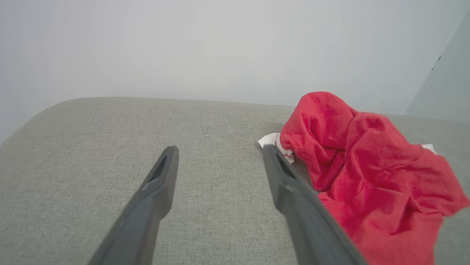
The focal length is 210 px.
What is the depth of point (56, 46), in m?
0.478
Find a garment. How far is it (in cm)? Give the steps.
Location: (387, 184)
Edge pixels: (315, 92), (433, 245)
Size in pixels = sqrt((433 - 315)**2 + (245 - 92)**2) = 193 px
True size ~ 19.5 cm
Distance from the camera = focal length * true size / size in pixels = 210 * 19.5 / 193 = 21.2 cm
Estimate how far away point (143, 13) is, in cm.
45.5
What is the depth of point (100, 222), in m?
0.201
